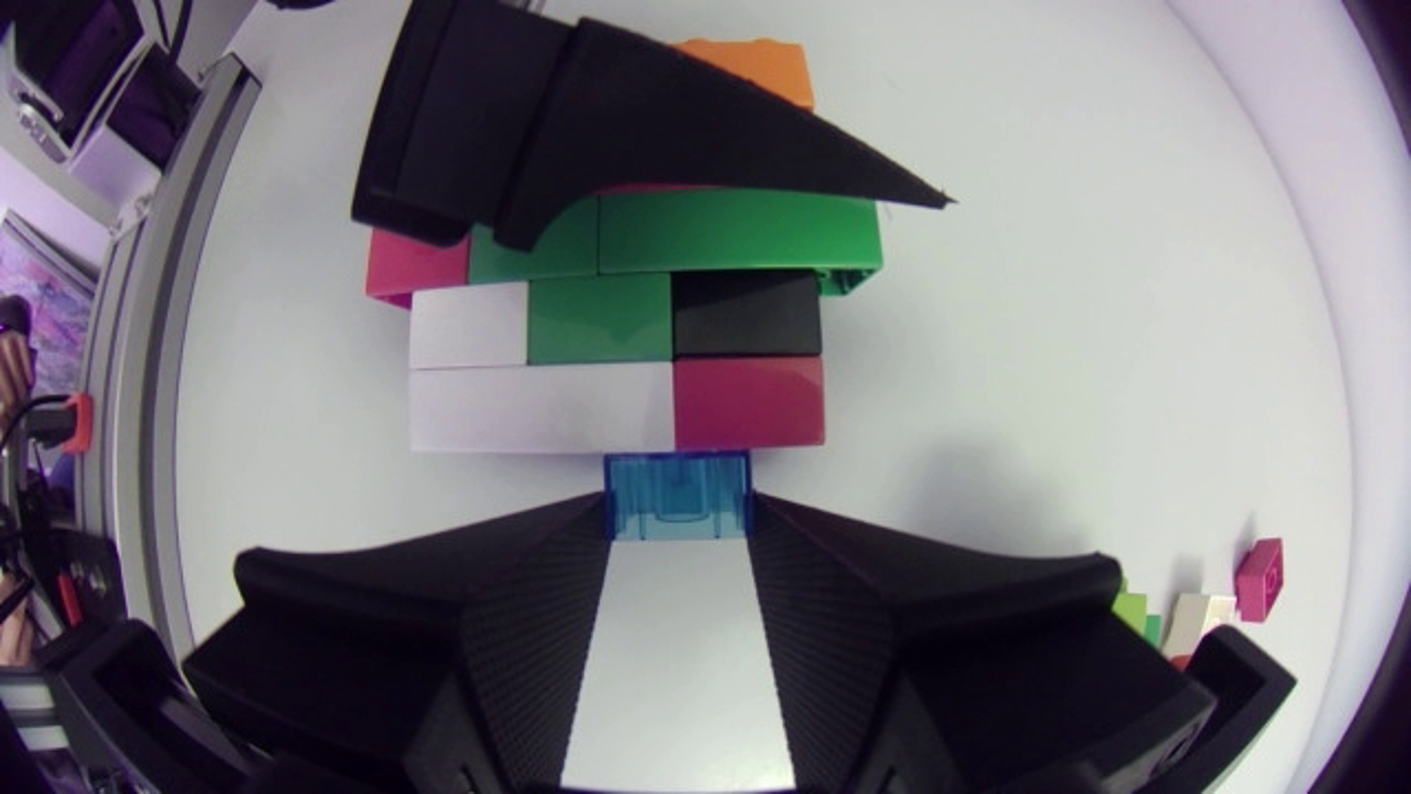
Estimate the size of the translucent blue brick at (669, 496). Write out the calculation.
Real size ≈ 2.9 cm
Edge pixels: (609, 496), (748, 496)
Size in the image = 748 − 609 = 139 px
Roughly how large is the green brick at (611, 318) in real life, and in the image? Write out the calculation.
Real size ≈ 3.1 cm
Edge pixels: (529, 320), (670, 317)
Size in the image = √((670 − 529)² + (320 − 317)²) = 141 px
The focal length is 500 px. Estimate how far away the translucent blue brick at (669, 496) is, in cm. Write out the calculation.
Distance from the camera = focal length × real size ÷ size in the image = 500 × 2.9 ÷ 139 = 10.4 cm
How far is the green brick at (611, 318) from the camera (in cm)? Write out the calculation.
Distance from the camera = focal length × real size ÷ size in the image = 500 × 3.1 ÷ 141 = 11.0 cm
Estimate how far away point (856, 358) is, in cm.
14.2
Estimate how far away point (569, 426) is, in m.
0.10
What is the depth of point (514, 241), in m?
0.06
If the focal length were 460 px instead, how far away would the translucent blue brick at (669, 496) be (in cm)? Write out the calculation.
Distance from the camera = focal length × real size ÷ size in the image = 460 × 2.9 ÷ 139 = 9.6 cm
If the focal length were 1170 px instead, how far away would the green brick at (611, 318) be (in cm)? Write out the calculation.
Distance from the camera = focal length × real size ÷ size in the image = 1170 × 3.1 ÷ 141 = 25.7 cm
